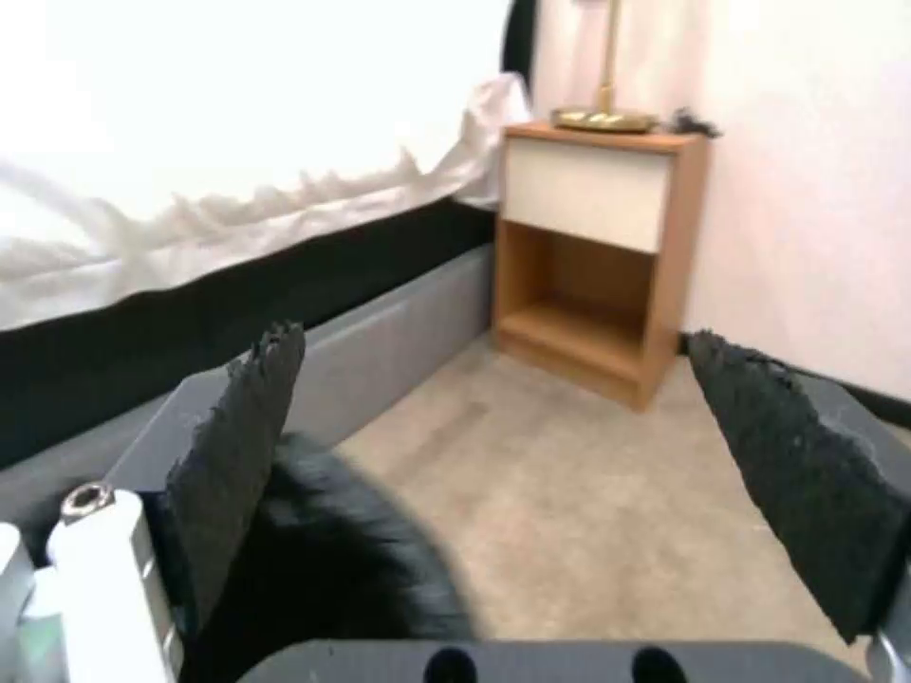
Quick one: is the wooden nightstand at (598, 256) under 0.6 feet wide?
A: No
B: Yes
A: No
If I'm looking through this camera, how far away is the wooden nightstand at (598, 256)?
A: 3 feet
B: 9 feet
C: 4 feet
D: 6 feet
C: 4 feet
